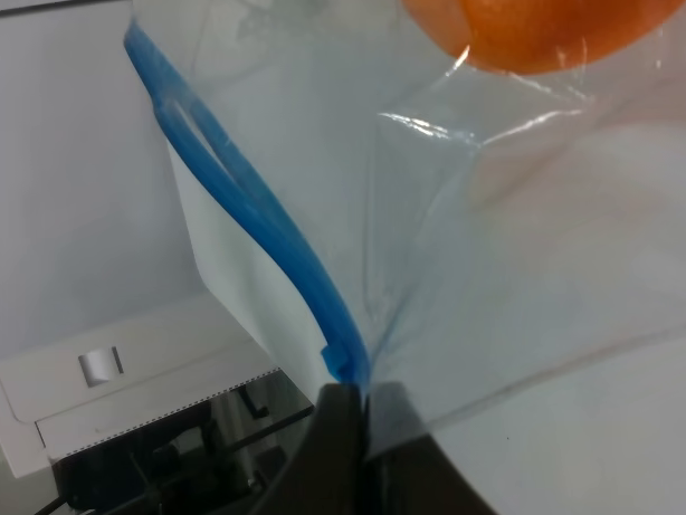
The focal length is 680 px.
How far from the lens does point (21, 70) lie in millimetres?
690

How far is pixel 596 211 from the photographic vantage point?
23.8 centimetres

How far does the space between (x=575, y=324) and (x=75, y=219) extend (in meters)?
0.693

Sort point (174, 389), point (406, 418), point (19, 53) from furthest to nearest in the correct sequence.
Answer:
point (174, 389) → point (19, 53) → point (406, 418)

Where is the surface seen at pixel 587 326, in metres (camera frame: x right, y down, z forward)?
(0.091, 0.026, 0.256)

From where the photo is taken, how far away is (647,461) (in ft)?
0.822

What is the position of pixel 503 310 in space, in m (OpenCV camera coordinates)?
(0.069, 0.022, 0.292)

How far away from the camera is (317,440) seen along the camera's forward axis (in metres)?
0.094

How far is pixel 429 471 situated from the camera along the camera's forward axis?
0.087 metres

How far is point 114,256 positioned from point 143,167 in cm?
13.6

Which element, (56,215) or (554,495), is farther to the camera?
(56,215)

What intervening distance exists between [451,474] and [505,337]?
216mm

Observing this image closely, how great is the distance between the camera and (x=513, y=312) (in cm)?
28.7

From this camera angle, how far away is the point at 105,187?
0.809m

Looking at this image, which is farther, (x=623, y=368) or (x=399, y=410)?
(x=623, y=368)

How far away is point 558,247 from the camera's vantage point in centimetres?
25.6

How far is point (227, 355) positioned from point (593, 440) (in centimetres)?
126.3

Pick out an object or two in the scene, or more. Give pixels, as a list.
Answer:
- orange (542, 27)
- blue strip (261, 228)
